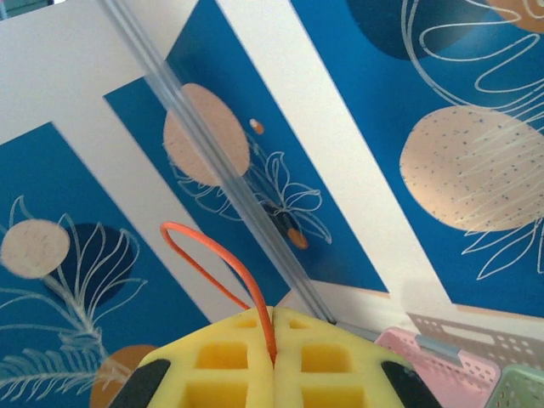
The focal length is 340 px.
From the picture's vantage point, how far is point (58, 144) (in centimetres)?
62.7

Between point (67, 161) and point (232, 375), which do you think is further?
point (67, 161)

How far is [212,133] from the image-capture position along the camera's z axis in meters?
0.751

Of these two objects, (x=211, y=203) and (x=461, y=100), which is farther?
(x=211, y=203)

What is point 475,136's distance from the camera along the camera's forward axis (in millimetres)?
355

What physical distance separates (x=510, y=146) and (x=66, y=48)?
75.4 centimetres

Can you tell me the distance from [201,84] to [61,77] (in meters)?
0.268

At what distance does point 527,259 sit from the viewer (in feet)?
1.308

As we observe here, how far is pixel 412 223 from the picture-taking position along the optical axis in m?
0.495

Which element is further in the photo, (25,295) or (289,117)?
(25,295)

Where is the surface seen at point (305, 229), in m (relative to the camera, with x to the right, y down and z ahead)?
(0.076, 0.054, 0.719)

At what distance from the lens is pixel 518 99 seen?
0.309m

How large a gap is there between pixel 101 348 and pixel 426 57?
0.706 metres

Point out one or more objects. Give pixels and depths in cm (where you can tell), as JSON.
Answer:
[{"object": "orange-red cable", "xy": [235, 263]}, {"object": "patterned wall", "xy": [357, 127], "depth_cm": 46.0}]

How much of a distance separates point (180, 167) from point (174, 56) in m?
0.231

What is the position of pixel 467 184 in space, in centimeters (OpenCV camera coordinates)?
(23.4, -2.3, 39.5)

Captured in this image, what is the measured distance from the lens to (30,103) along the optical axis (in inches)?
24.00

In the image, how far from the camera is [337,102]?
459 mm
